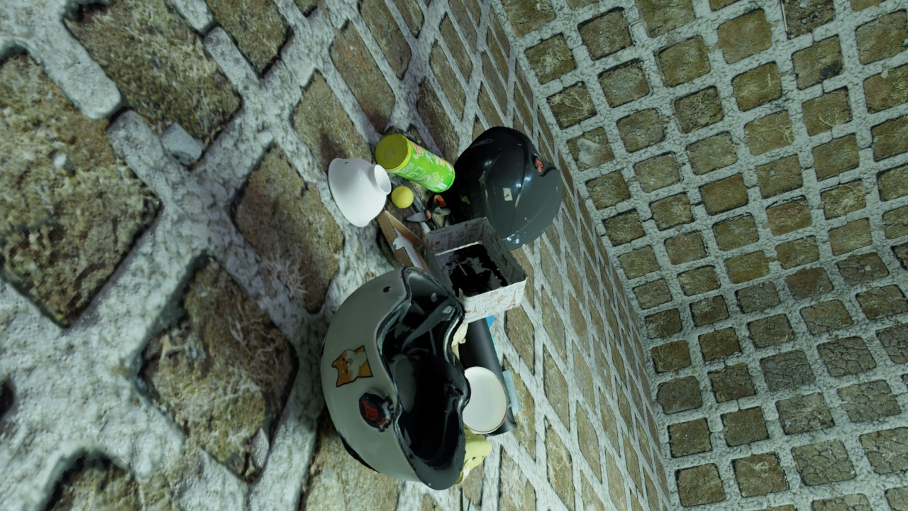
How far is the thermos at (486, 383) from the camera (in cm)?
124.0
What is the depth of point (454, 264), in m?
1.087
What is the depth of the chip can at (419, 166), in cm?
127.1
